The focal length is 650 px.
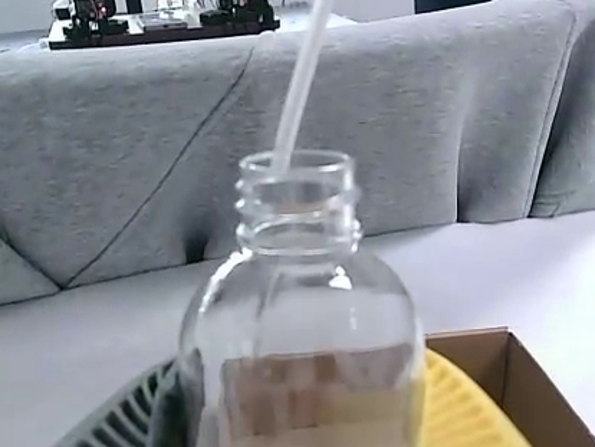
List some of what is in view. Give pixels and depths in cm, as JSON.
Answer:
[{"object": "cardboard box", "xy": [556, 431], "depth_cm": 28.0}, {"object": "grey cushioned backrest", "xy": [23, 173], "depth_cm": 33.8}]

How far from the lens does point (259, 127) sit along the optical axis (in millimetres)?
358

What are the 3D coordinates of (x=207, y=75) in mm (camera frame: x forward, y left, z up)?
(318, 44, 72)

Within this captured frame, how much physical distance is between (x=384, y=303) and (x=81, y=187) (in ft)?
0.942

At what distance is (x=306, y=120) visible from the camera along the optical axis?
1.235ft

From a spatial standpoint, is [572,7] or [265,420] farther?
[572,7]

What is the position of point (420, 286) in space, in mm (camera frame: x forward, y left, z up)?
(459, -86, -45)

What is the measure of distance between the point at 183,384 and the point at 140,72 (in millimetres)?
227

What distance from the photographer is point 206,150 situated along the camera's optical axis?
359mm

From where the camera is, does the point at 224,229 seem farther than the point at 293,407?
Yes

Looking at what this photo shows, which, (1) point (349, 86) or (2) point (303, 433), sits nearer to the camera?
(2) point (303, 433)

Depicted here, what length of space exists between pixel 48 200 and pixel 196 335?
28.0 cm

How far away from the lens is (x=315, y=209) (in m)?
0.102

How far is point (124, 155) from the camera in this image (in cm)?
34.6

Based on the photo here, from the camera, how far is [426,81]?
15.16 inches

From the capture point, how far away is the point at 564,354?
1.279 ft

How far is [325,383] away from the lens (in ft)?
0.329
